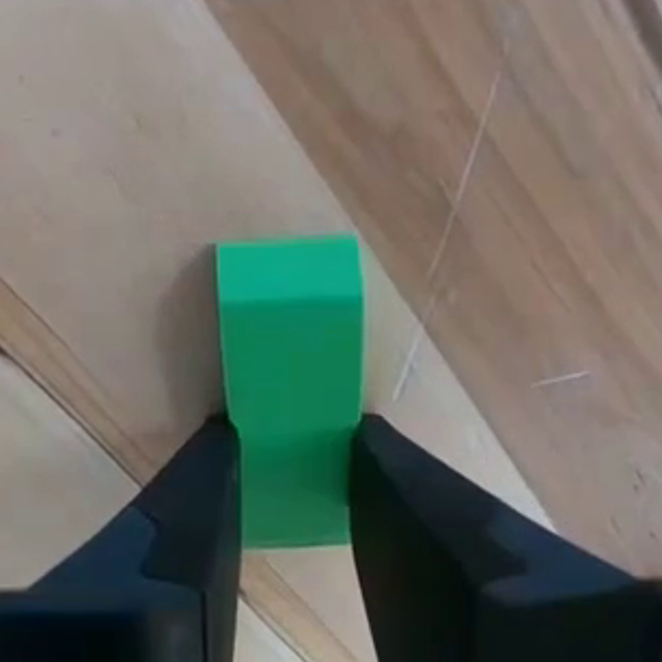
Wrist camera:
[request] will need to grip the green eraser, how wide is it
[reply] 0.018m
[request] How far does the green eraser lie from the point of view of this shot?
[reply] 0.088m
